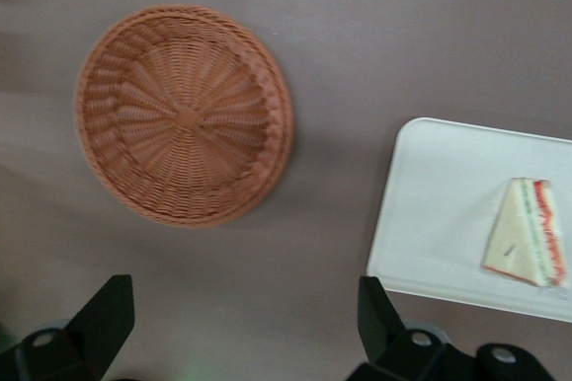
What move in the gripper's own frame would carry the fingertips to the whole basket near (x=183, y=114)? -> Left 0.118 m, then up 0.050 m, then forward 0.391 m
